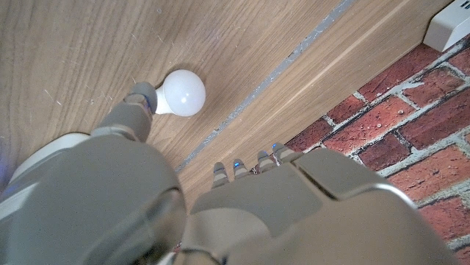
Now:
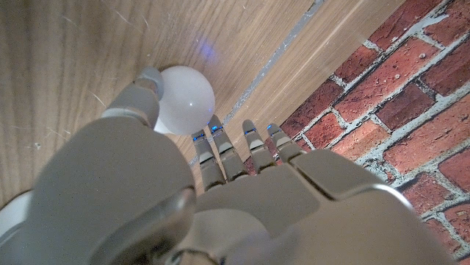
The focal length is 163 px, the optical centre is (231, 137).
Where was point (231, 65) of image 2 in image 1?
[227, 82]
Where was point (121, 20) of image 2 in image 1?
[159, 40]
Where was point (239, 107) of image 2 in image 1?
[233, 119]
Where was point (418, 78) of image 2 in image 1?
[397, 130]
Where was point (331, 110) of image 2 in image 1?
[320, 144]
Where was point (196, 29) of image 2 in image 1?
[203, 53]
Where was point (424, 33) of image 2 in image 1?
[403, 94]
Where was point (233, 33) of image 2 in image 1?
[229, 61]
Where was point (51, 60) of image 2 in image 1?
[118, 53]
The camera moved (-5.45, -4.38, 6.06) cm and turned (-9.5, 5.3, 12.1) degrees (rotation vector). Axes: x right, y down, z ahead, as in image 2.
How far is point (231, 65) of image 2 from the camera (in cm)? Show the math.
In image 1: (227, 82)
Lens distortion: small, but non-square pixels can throw off triangulation
Depth ≈ 19.7 cm
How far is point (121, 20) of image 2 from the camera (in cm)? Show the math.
In image 1: (159, 40)
Lens distortion: small, but non-square pixels can throw off triangulation
Depth ≈ 11.1 cm
